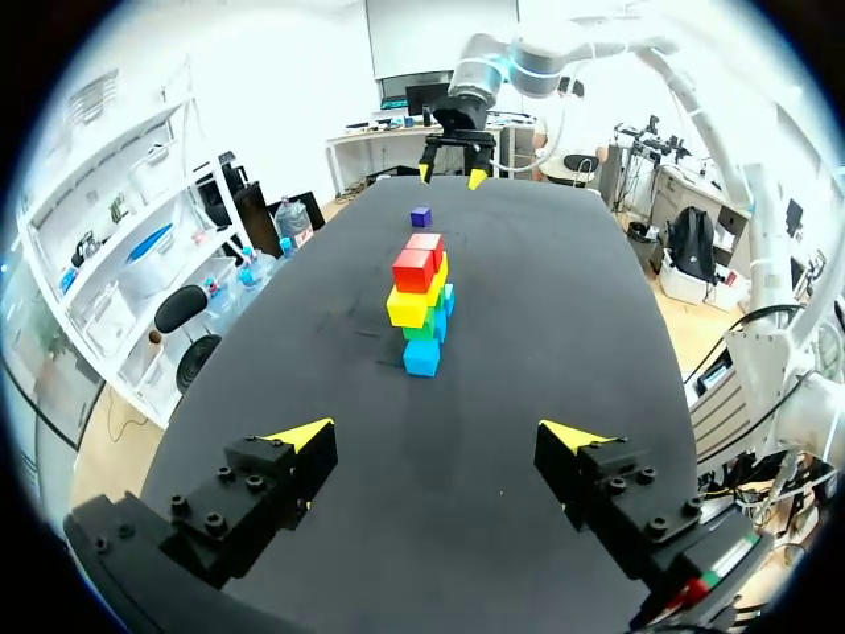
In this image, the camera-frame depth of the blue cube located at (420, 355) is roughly 0.282 m.
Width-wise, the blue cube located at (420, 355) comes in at 0.037 m.
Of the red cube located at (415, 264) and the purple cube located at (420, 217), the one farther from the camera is the purple cube.
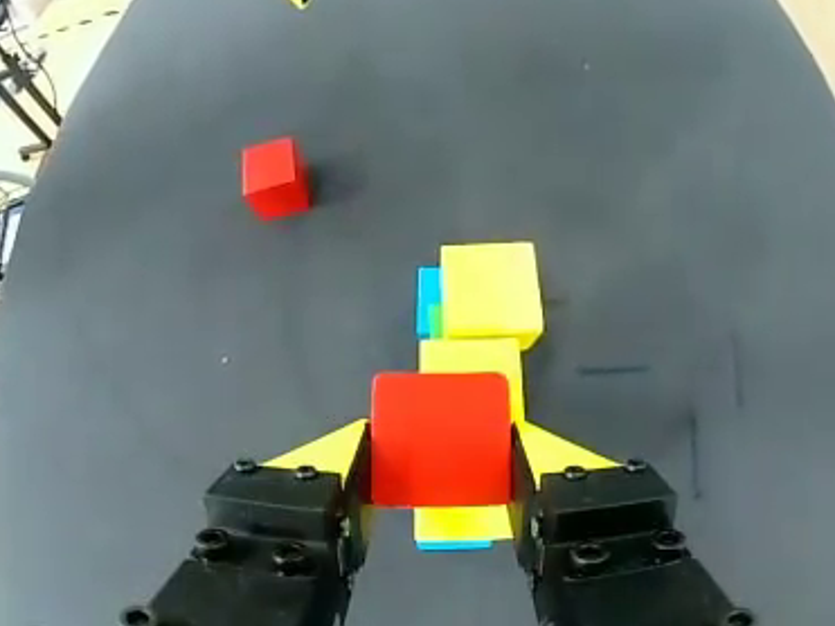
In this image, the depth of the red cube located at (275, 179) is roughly 0.231 m.
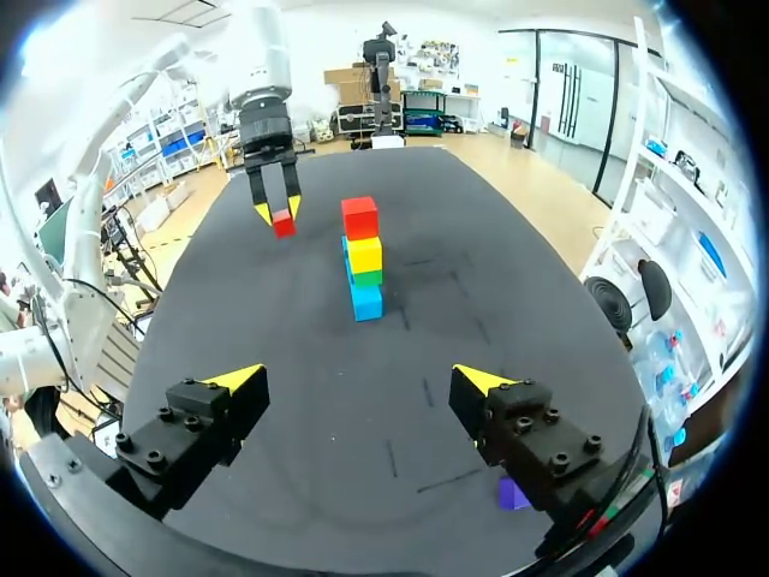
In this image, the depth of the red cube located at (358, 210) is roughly 0.221 m.
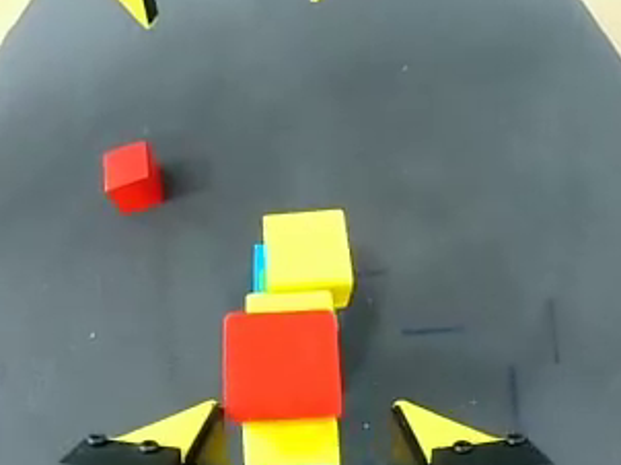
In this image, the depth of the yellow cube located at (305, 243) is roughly 0.154 m.
